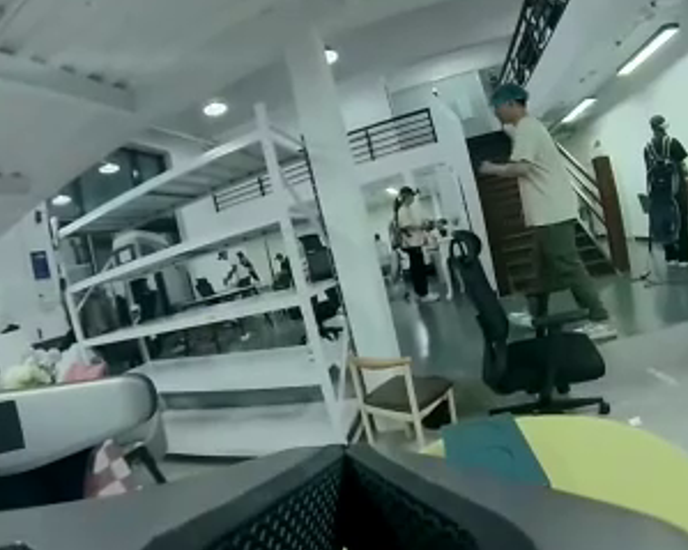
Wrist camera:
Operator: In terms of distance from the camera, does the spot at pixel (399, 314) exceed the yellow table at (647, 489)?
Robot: Yep.
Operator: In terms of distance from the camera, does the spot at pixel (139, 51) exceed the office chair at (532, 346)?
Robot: Yep.
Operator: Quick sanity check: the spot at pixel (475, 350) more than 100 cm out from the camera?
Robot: Yep.
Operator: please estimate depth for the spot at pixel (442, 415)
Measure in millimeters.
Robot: Around 1771 mm.
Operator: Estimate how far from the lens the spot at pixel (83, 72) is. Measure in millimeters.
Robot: Around 1841 mm.
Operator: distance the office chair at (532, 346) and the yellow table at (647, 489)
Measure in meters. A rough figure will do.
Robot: Around 1.31 m.
